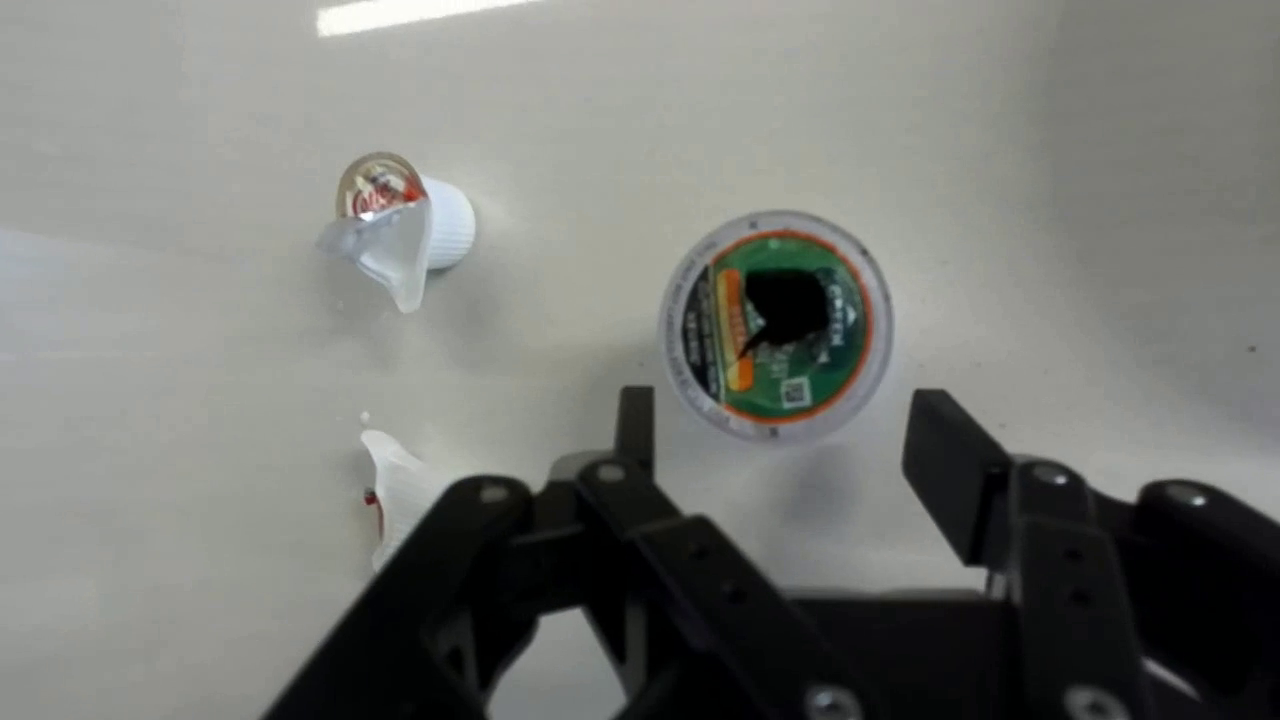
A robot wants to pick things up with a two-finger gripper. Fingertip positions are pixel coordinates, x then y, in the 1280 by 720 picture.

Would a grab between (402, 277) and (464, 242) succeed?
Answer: No

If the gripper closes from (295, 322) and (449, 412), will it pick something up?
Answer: No

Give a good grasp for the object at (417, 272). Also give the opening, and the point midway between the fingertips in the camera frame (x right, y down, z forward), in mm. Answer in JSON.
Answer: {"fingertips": [[373, 340], [474, 117]], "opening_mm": 74, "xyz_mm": [-67, -39, 219]}

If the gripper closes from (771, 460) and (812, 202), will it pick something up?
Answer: Yes

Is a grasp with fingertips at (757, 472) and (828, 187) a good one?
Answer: Yes

